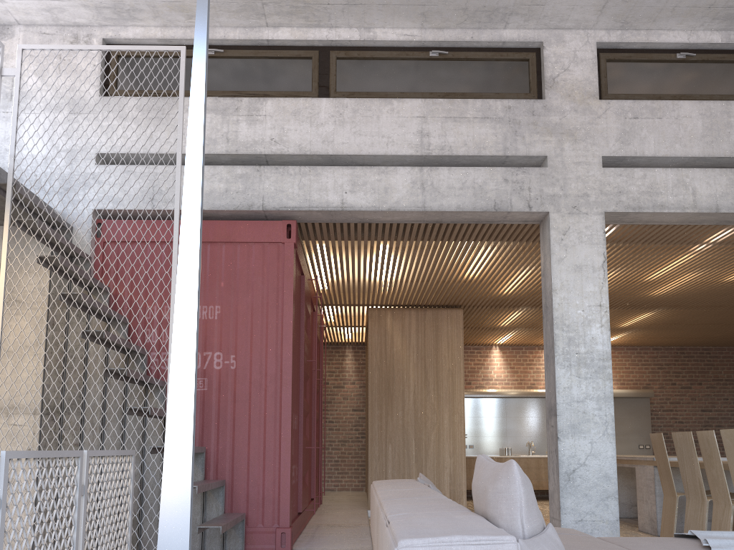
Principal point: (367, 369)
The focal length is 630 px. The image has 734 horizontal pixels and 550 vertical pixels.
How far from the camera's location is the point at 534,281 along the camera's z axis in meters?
8.49

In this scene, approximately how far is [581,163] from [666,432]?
9404mm

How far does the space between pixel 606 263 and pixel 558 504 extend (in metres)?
2.29

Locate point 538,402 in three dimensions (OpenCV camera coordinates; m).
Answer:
(3.62, 0.70, 13.24)

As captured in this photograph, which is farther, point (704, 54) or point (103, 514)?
point (704, 54)

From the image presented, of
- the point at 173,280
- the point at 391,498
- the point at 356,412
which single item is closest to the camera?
the point at 391,498

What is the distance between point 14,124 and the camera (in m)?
4.96

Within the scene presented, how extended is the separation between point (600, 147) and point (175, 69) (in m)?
4.22

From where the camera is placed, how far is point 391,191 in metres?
5.98

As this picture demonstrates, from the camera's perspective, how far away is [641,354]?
1383cm

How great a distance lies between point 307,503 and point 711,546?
186 inches

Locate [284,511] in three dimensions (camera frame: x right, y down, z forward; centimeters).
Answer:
(-75, 129, 569)

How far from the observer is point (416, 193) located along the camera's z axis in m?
5.97

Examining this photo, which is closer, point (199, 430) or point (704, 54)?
point (199, 430)

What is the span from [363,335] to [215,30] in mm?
7052

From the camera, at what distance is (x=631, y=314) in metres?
10.5

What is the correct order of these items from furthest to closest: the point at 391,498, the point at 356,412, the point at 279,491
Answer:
the point at 356,412
the point at 279,491
the point at 391,498

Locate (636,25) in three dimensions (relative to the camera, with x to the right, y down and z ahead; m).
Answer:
(2.63, -3.37, 6.14)

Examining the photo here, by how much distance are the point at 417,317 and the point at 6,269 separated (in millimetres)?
6123

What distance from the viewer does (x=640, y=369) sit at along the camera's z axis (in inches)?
543

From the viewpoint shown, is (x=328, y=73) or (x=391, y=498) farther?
(x=328, y=73)

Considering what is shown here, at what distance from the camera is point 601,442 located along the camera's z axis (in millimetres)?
5700

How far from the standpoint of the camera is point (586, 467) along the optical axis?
567 centimetres
